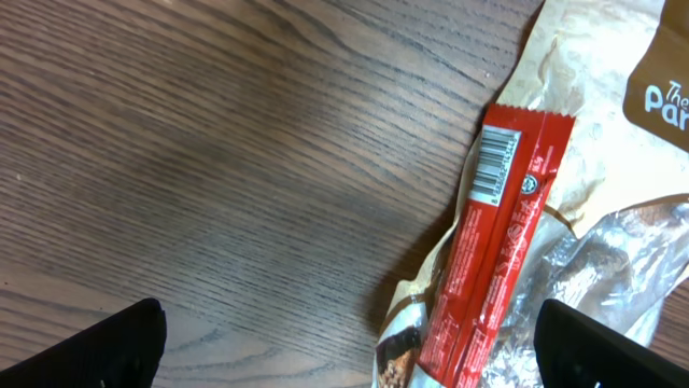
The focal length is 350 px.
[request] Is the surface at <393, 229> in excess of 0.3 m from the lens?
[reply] Nope
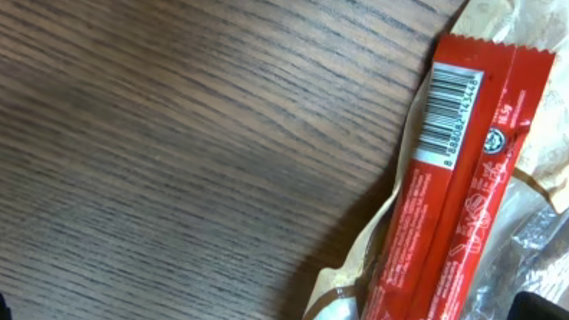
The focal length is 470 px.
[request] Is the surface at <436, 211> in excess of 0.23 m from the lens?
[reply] Nope
